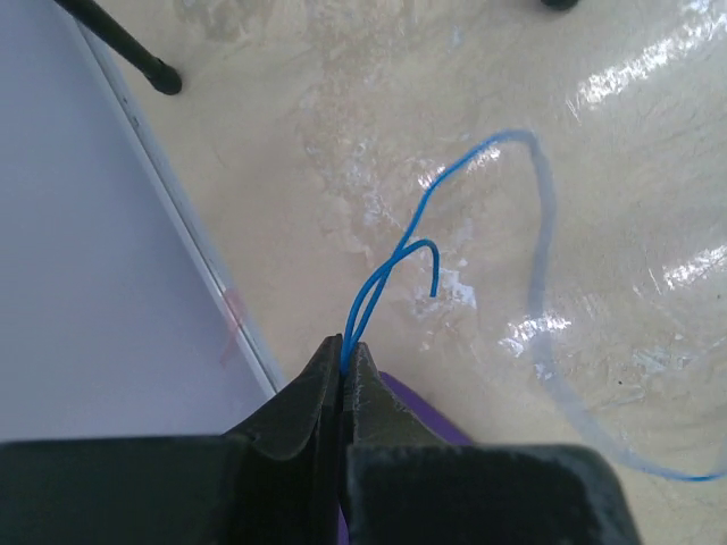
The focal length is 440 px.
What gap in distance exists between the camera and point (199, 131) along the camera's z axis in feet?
1.039

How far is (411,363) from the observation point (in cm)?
29.2

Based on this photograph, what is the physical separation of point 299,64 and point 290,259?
126 mm

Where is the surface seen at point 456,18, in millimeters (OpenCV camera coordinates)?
(46, -137, 234)

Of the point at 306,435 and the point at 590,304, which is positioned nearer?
the point at 306,435

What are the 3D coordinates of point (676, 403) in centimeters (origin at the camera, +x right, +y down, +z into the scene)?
(16.4, 6.8, 23.5)

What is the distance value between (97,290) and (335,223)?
0.177 metres

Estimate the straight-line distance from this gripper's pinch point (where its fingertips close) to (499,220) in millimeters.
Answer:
141

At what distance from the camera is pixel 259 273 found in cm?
32.4

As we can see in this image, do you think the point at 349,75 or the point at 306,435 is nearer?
the point at 306,435

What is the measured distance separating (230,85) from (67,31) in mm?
186

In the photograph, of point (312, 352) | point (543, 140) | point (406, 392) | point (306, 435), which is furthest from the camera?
point (312, 352)

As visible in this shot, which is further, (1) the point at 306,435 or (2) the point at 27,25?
(2) the point at 27,25

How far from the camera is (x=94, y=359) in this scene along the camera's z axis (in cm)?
29.0

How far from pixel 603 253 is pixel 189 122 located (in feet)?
0.940

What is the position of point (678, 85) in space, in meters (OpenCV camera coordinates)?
(0.143, -0.089, 0.204)

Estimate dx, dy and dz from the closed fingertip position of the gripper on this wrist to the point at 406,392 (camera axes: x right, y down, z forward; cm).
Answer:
(3.2, 5.2, 14.5)

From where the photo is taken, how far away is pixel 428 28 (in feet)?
0.789

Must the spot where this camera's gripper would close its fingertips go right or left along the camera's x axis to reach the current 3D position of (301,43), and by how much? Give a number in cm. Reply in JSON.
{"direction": "left", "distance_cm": 3.4}

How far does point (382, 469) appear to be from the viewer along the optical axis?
0.032m

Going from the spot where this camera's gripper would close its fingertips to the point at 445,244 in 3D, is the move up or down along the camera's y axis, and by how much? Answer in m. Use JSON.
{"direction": "up", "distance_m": 0.043}

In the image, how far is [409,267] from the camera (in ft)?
0.910

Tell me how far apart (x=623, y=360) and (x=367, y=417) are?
0.211 metres

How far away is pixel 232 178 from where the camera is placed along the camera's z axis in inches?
12.39

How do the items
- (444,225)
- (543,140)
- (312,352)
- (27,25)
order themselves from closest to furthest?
1. (543,140)
2. (444,225)
3. (312,352)
4. (27,25)

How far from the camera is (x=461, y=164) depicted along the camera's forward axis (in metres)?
0.250

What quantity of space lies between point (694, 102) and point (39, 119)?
419 mm
